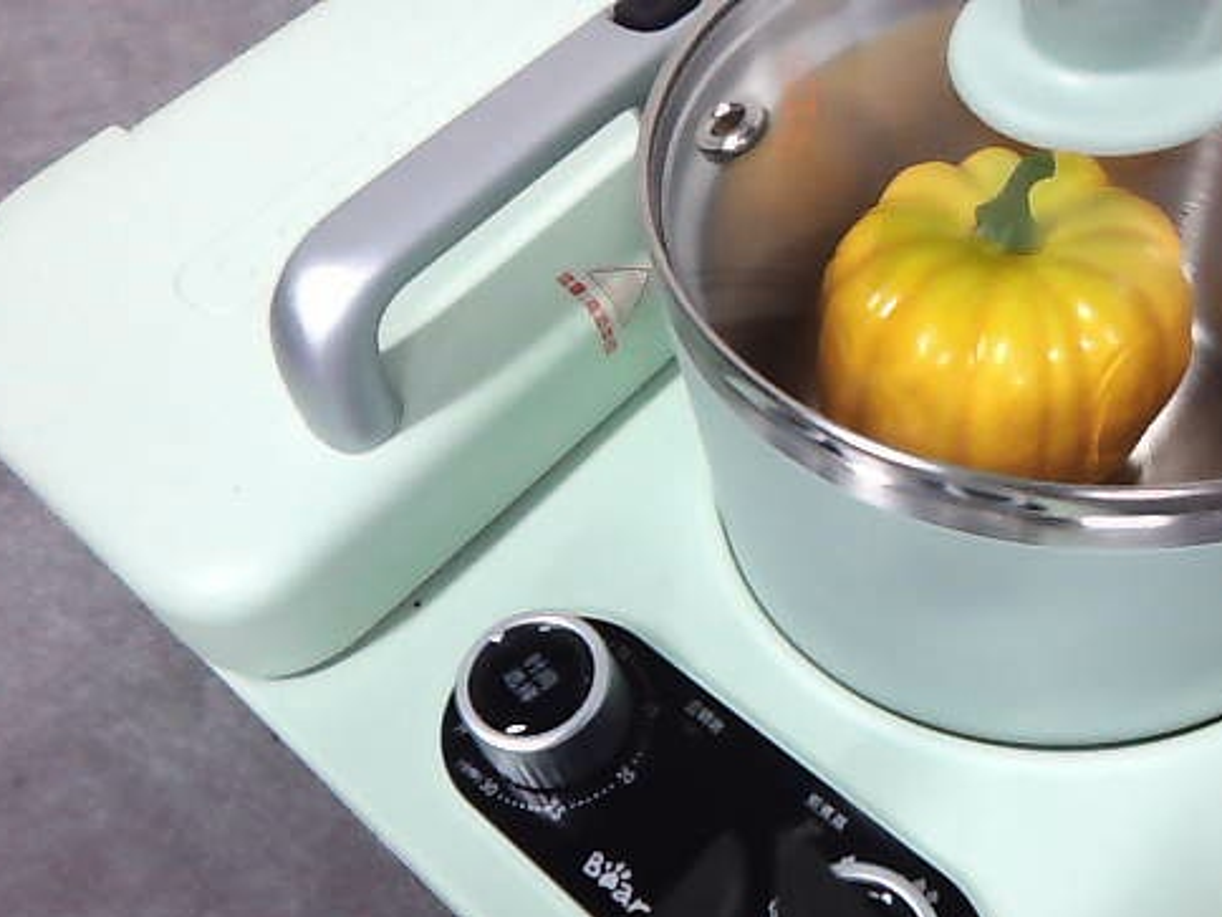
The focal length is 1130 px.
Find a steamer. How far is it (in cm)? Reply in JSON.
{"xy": [1038, 610], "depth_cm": 18.9}
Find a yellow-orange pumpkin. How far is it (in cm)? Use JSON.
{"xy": [1008, 314], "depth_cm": 22.4}
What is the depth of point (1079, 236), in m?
0.233
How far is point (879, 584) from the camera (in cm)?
20.4
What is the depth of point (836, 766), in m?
0.241
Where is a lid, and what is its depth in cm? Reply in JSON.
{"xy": [786, 130], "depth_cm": 23.6}
